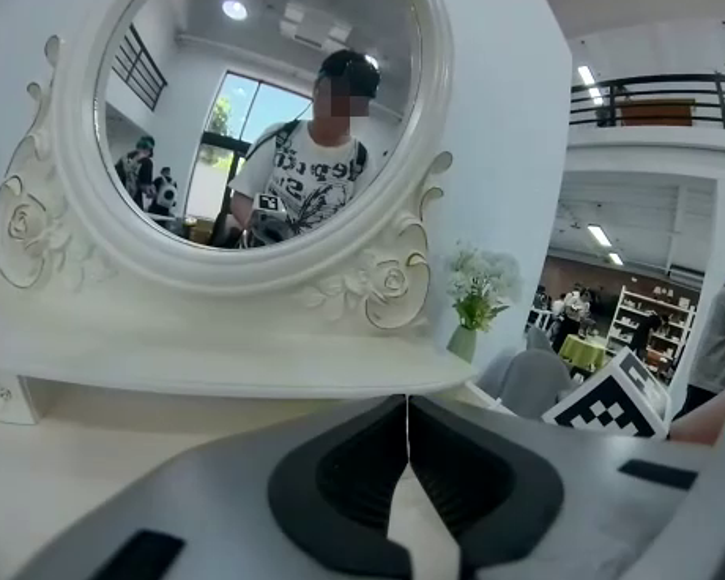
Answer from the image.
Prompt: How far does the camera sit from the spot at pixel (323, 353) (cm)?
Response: 32.4cm

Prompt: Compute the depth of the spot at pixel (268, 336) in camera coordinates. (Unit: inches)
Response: 12.9in

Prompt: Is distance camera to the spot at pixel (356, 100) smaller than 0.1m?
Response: no

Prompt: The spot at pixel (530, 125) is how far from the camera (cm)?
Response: 45.8cm

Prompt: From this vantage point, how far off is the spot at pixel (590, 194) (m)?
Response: 2.094m

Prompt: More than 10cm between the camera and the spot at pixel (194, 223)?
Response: yes

